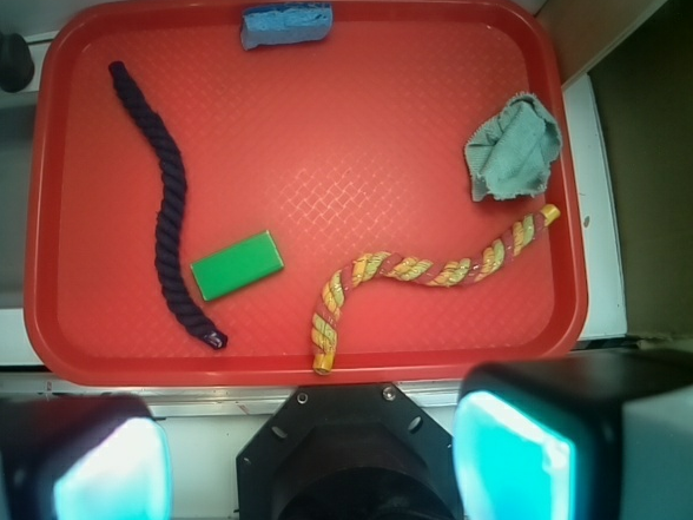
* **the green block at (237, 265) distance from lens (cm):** 26
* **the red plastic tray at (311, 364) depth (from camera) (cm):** 26
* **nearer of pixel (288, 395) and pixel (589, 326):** pixel (288, 395)
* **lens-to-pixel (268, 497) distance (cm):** 24
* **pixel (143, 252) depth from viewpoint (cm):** 27
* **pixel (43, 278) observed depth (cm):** 25
